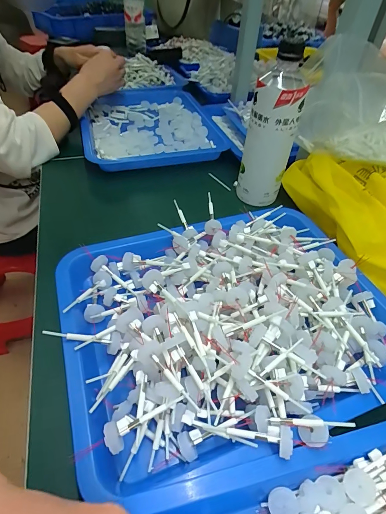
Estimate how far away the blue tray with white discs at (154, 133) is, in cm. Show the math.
Endpoints: (84, 156), (227, 139)
Physical size ≈ 30.2 cm
Size in the image = √((227 - 84)² + (156 - 139)²) = 144 px
Focal length ≈ 310 px
Depth = focal length · physical size / size in the image = 310 · 30.2 / 144 = 65.0 cm
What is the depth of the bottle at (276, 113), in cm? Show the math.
Endpoints: (295, 42), (248, 205)
Physical size ≈ 24.0 cm
Size in the image = √((295 - 248)² + (205 - 42)²) = 170 px
Depth = focal length · physical size / size in the image = 310 · 24.0 / 170 = 43.8 cm
